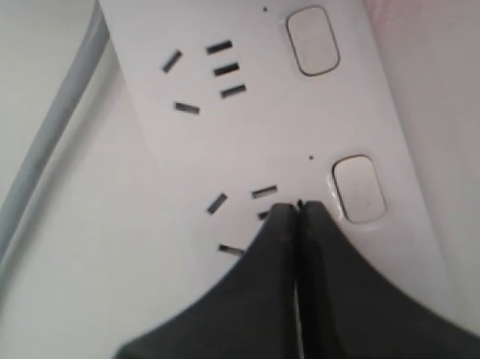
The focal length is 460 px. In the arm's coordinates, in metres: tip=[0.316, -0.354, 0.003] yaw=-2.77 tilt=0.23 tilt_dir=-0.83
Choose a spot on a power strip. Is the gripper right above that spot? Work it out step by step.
Power strip: pixel (249, 124)
Going straight down, the gripper lands at: (307, 220)
Offset right in the picture ≈ -0.013 m
Offset up in the picture ≈ 0.034 m
Picture right, in the arm's axes = (cos(yaw), sin(yaw)) = (cos(-2.77), sin(-2.77)) = (-0.932, -0.363)
Picture up, in the arm's axes = (-sin(yaw), cos(yaw)) = (0.363, -0.932)
Move = offset right × picture right + offset up × picture up = -0.013 × (-0.932, -0.363) + 0.034 × (0.363, -0.932) = (0.024, -0.027) m
Target = tip + move = (0.316, -0.354) + (0.024, -0.027) = (0.340, -0.381) m
Distance to move = √(0.024² + (-0.027)²) = 0.036 m
Lined up (within 0.02 m)? 0.036 ≥ 0.02, so no
